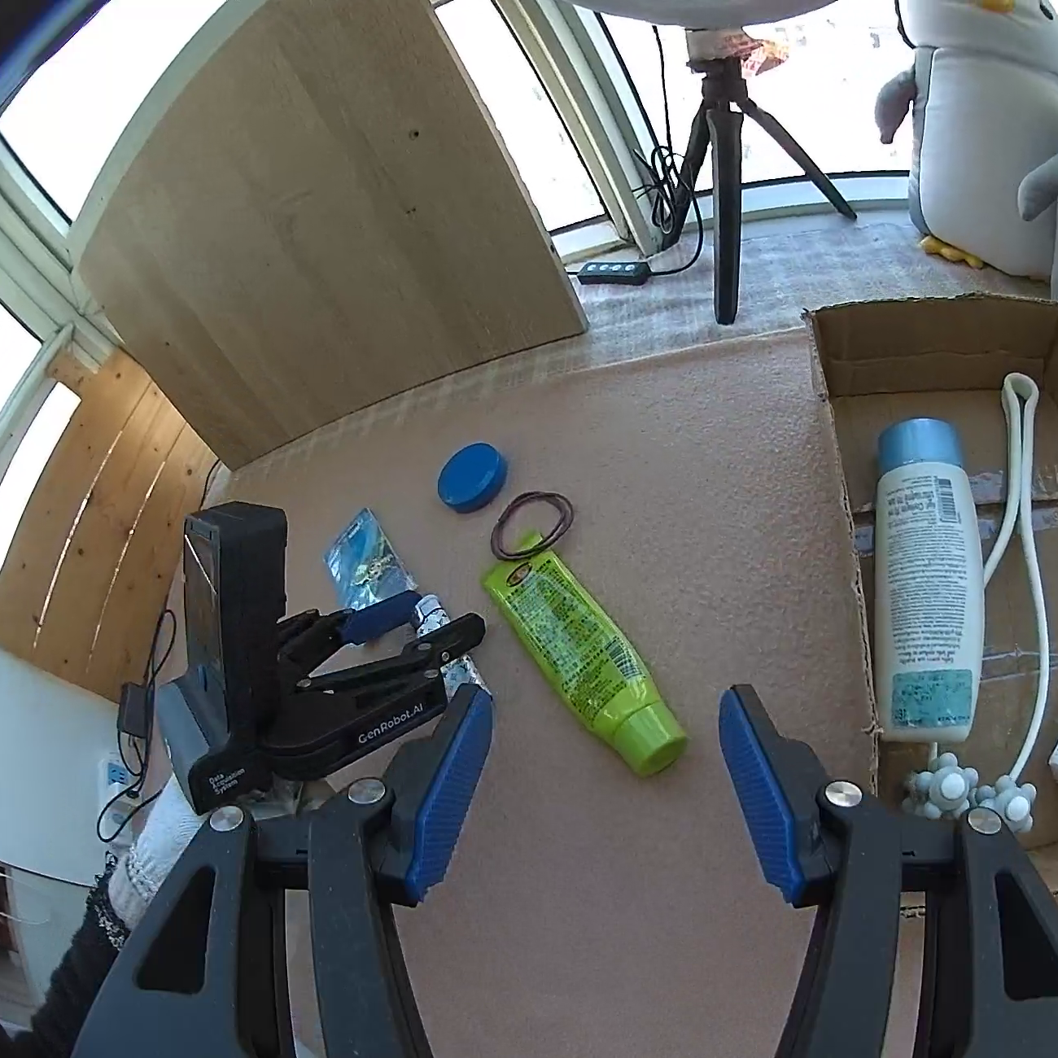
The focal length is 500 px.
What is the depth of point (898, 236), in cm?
29.8
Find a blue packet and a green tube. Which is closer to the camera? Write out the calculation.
Blue packet: pixel (363, 563), depth ≈ 33.2 cm
Green tube: pixel (580, 648), depth ≈ 23.7 cm
Compare the depths: 23.7 < 33.2
Closer: green tube
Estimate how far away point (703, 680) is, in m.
0.220
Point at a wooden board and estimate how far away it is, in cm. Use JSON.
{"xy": [317, 237], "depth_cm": 29.7}
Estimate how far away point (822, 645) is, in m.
0.206
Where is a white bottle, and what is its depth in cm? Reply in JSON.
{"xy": [928, 534], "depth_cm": 16.6}
